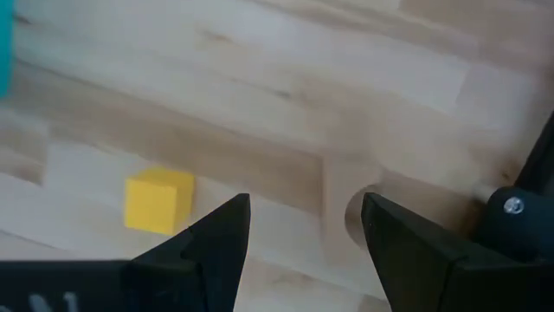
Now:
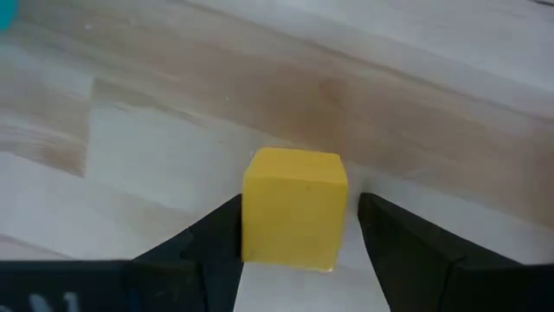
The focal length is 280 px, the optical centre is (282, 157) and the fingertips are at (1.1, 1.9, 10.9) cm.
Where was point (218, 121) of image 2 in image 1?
[127, 154]
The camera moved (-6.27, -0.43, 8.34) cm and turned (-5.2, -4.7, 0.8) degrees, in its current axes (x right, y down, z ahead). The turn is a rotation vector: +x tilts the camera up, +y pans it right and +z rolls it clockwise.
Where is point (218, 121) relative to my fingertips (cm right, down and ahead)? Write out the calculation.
Match in image 1: (127, 154)
Lens distortion: small
Without the rotation = (127, 154) rotated by (5.2, 4.7, -0.8) degrees = (155, 131)
Disparity in x = 155 - 218 = -63 px
Pixels from centre = 155 - 282 = -127 px
Depth = (focal length × move right - pixels from centre × move ahead) / disparity = (280 × (-6.27) - (-127) × 8.34) / (-63) = (-1755.6 - (-1059.18)) / (-63) = -696.42 / (-63) = 11.1 cm
Right of the camera = (x - centre x) × depth / focal length = (218 - 282) × 11.1 / 280 = -2.5 cm
Down from the camera = (y - centre y) × depth / focal length = (121 - 157) × 11.1 / 280 = -1.4 cm
Offset = (right, down, depth) - fingertips = (-2.5, -1.4, 11.1) - (1.1, 1.9, 10.9) = (-3.6, -3.3, 0.2) cm
Is that point where the fingertips would close? no
